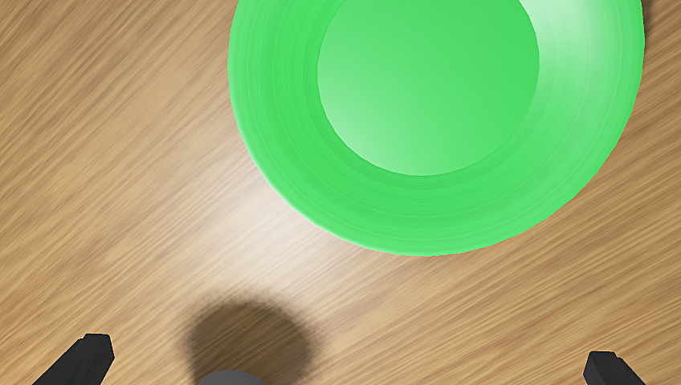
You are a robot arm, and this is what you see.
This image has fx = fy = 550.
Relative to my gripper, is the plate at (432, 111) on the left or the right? right
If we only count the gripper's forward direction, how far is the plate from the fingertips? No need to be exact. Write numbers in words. seven inches
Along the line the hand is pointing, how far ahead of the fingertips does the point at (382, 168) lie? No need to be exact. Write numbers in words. seven inches
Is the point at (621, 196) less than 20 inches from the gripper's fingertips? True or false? true
